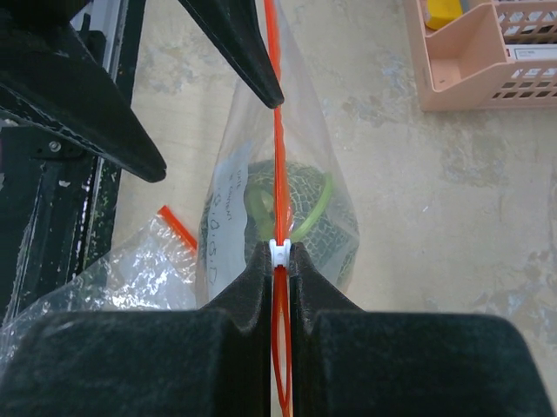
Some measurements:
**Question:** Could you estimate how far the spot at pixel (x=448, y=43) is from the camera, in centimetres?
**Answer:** About 44 cm

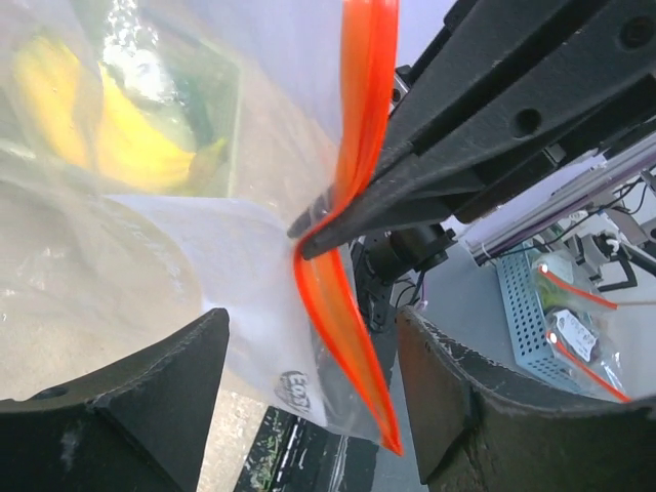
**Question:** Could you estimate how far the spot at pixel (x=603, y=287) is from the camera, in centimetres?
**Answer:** About 143 cm

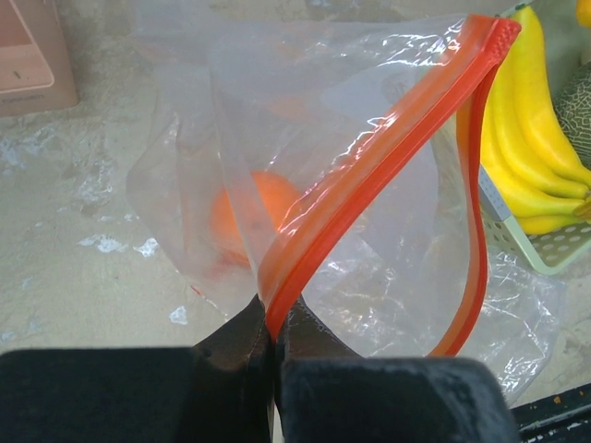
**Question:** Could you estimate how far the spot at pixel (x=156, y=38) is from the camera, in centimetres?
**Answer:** About 33 cm

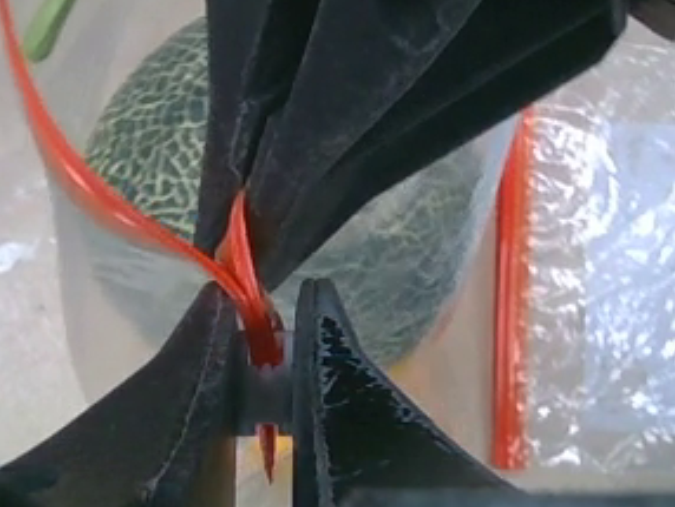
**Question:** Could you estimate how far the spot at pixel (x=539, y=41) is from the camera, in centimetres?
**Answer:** About 13 cm

